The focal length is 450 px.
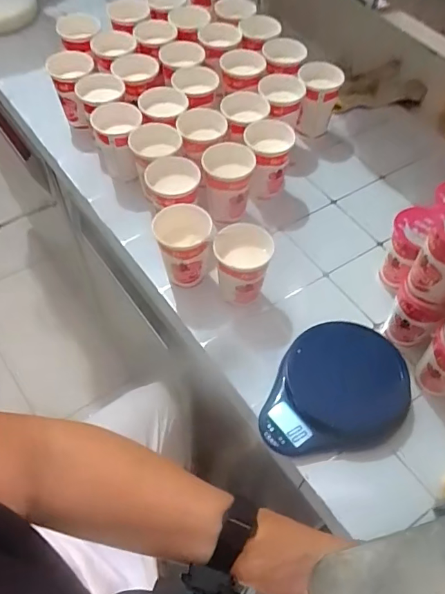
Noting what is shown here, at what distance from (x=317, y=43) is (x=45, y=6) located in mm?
550

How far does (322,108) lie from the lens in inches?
29.95

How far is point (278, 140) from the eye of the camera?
67.1cm

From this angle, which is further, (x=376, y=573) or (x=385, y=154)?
(x=385, y=154)

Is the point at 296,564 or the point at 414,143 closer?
the point at 296,564

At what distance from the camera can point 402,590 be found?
0.912 ft

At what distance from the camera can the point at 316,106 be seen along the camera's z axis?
761 mm

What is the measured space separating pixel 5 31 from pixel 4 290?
862mm

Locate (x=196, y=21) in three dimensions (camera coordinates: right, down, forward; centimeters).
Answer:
(-4.0, -41.9, 83.8)

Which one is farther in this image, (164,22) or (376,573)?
(164,22)

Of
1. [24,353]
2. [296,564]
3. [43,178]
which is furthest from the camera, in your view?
[24,353]

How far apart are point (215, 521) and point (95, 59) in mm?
725

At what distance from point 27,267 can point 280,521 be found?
4.893 feet

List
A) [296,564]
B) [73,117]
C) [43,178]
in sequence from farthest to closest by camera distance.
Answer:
[43,178], [73,117], [296,564]

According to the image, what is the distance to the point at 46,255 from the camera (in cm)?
172.8

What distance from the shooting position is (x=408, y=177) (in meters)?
0.76

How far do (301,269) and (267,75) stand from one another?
1.033ft

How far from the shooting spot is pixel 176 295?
607 millimetres

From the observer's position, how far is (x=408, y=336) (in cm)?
52.5

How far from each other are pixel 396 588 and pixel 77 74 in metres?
0.77

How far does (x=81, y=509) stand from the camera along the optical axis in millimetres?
330

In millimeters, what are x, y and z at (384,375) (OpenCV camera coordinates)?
(177, 94, 483)

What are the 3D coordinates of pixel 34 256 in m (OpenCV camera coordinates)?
(-0.679, -0.106, 1.716)
